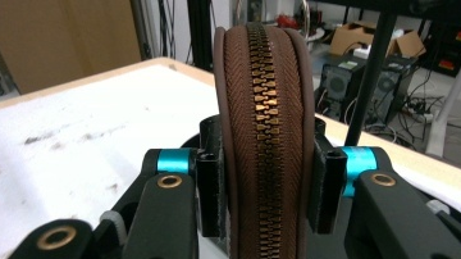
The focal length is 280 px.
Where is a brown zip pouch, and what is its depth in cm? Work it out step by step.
Location: (261, 60)
Opposite edges: (225, 160), (313, 152)
Span in the image = √((313 - 225)² + (160 - 152)²) = 88 px
Real span ≈ 2.9 cm
Distance = focal length × real span / span in the image = 280 × 2.9 / 88 = 9.2 cm
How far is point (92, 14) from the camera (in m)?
1.542
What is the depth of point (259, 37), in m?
0.092
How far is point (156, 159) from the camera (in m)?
0.089
